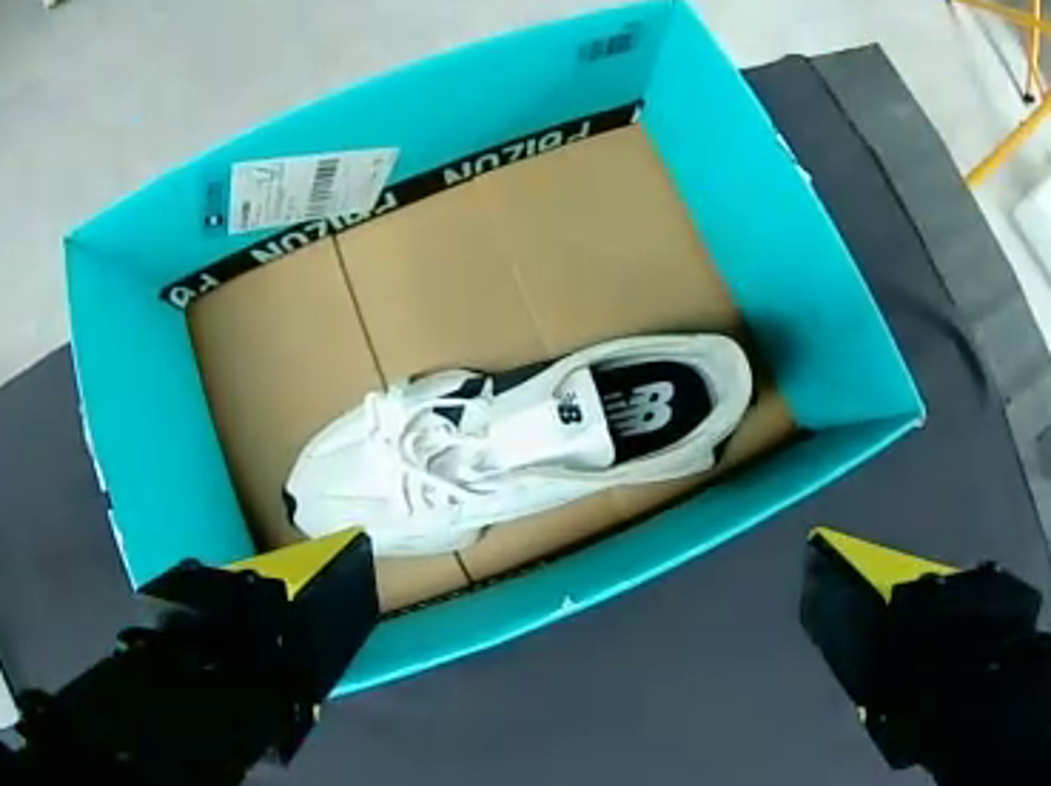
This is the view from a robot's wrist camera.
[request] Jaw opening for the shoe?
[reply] around 8cm
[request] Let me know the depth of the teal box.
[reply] around 34cm
